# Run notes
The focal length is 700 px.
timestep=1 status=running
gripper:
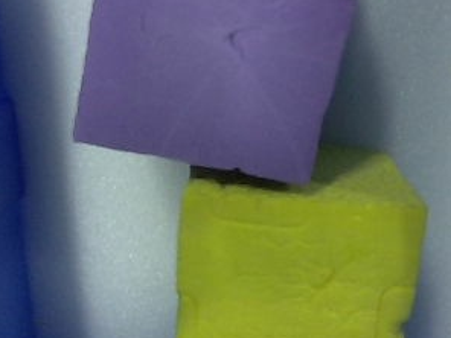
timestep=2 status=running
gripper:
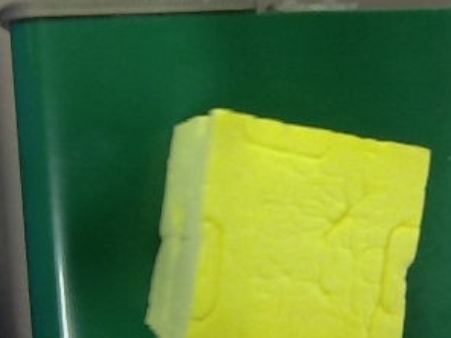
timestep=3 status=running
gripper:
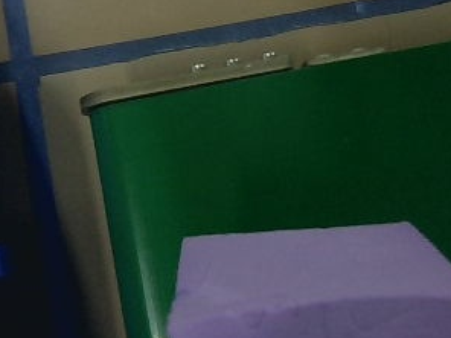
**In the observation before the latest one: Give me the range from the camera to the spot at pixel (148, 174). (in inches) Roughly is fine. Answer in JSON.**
{"value_in": 9}

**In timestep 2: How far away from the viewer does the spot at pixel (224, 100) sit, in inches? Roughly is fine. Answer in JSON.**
{"value_in": 9}

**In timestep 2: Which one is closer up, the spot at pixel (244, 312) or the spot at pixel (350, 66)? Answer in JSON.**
{"value": "spot at pixel (244, 312)"}

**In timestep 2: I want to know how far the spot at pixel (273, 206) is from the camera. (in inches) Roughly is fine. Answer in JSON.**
{"value_in": 7}

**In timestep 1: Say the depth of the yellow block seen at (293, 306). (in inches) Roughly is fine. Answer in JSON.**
{"value_in": 7}

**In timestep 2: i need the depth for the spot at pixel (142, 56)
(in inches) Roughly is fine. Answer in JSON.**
{"value_in": 9}

